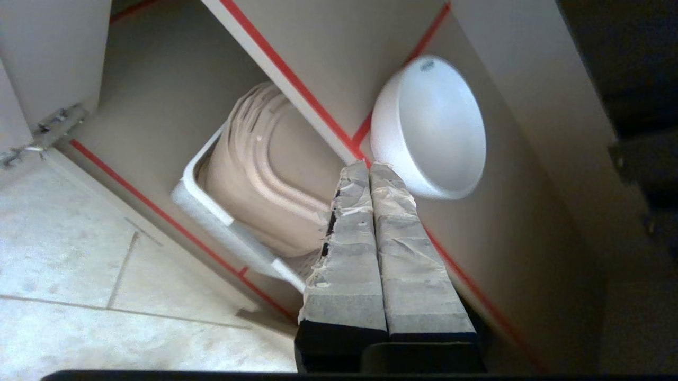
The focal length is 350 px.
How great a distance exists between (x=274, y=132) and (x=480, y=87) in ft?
0.900

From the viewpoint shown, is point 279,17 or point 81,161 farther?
point 81,161

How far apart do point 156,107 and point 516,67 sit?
56.4cm

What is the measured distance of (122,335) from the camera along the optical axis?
58.3 cm

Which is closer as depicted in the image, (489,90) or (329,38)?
(329,38)

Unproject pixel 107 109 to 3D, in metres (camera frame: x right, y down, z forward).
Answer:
(-0.373, -0.138, 0.549)

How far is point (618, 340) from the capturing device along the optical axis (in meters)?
0.551

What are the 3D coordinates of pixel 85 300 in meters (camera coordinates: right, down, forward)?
(-0.417, 0.173, 0.558)

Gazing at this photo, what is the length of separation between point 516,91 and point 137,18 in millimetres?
627

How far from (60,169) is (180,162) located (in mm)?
167

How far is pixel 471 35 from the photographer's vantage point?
43.3cm

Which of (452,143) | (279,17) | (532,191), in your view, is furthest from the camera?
(532,191)

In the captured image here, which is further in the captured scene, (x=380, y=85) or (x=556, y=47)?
(x=556, y=47)

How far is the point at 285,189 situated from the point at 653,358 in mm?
601

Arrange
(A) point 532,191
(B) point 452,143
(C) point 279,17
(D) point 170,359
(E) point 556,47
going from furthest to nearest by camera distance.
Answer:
1. (D) point 170,359
2. (A) point 532,191
3. (E) point 556,47
4. (B) point 452,143
5. (C) point 279,17

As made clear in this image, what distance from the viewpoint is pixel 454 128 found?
315 millimetres

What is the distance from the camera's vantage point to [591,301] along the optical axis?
1.882ft

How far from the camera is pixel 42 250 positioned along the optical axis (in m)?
0.535

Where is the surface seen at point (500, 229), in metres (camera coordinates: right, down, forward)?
(0.201, 0.043, 0.429)

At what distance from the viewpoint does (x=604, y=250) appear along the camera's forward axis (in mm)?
587

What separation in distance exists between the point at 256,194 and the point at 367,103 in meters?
0.167

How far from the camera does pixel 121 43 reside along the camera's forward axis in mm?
573

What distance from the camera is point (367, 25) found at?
327 millimetres
